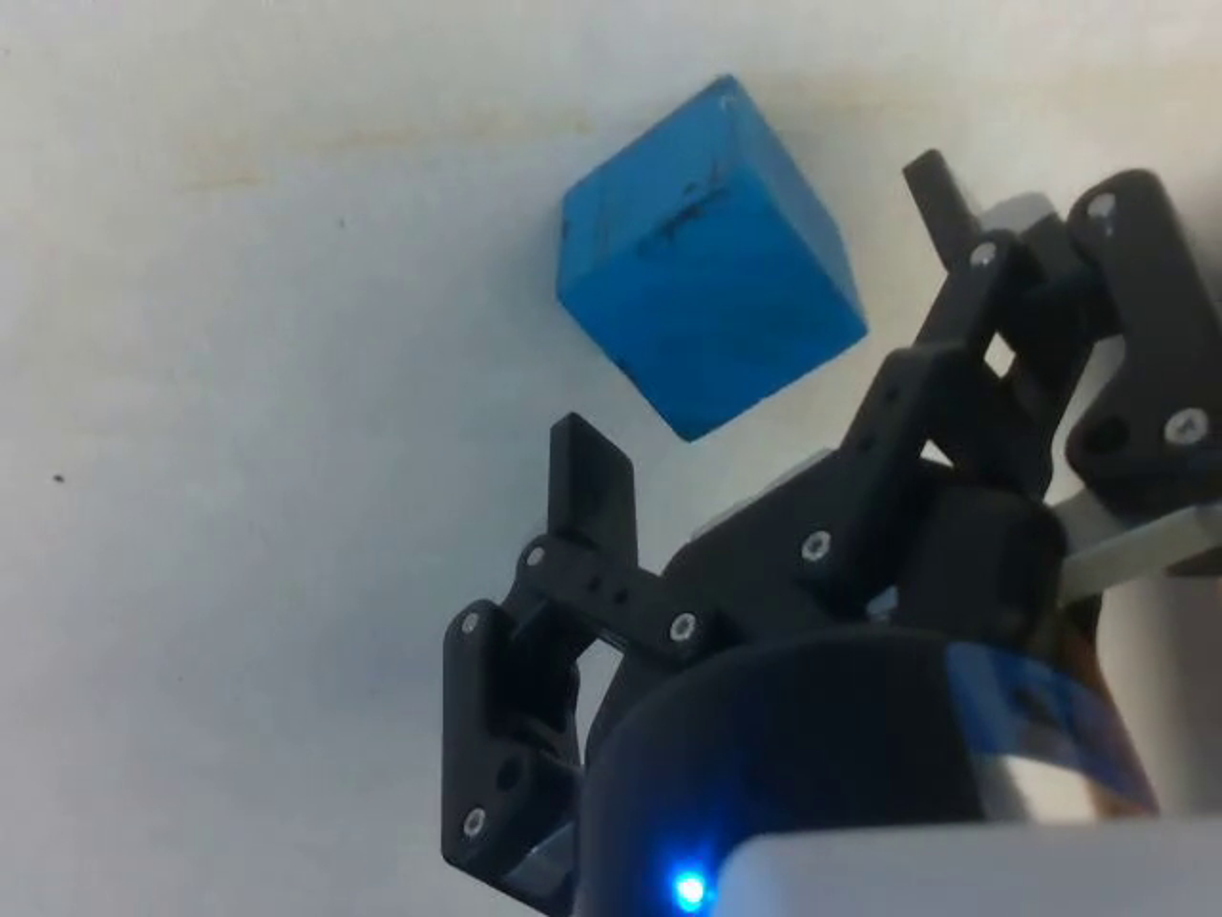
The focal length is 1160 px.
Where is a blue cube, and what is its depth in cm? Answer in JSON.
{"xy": [707, 285], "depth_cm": 23.7}
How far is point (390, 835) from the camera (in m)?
0.446
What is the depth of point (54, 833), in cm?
44.8
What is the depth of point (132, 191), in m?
0.284
